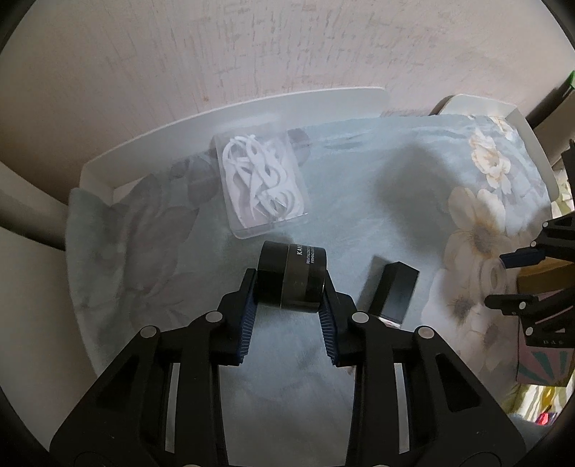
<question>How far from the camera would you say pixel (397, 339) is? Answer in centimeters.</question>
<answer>6.7</answer>
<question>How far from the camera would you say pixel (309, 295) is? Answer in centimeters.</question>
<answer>10.6</answer>
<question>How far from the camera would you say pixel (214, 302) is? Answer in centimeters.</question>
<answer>15.7</answer>
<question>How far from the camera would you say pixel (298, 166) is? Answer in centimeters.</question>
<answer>19.4</answer>
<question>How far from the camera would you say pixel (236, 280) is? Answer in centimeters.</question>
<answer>16.3</answer>
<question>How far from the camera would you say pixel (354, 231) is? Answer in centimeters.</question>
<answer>18.1</answer>
